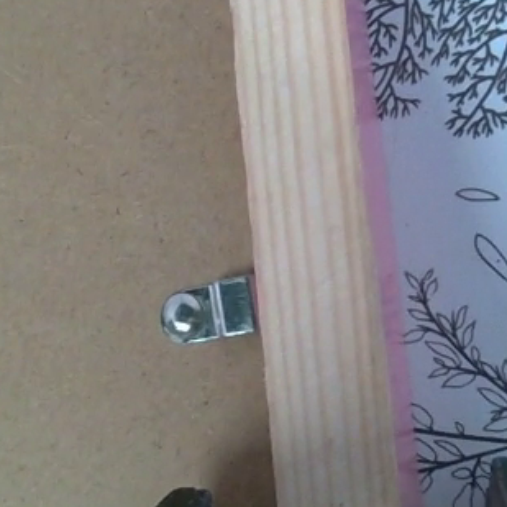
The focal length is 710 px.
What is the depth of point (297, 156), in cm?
9.1
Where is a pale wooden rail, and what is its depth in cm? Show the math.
Position in the image: (309, 202)
Edge pixels: (255, 275), (373, 261)
Size in pixels = √((373 − 255)² + (275 − 261)²) = 119 px
Actual size ≈ 1.5 cm
Distance from the camera = focal length × actual size / size in pixels = 710 × 1.5 / 119 = 8.9 cm
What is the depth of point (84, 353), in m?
0.109
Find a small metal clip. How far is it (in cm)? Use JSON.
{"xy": [205, 312], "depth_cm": 10.3}
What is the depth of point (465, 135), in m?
0.102
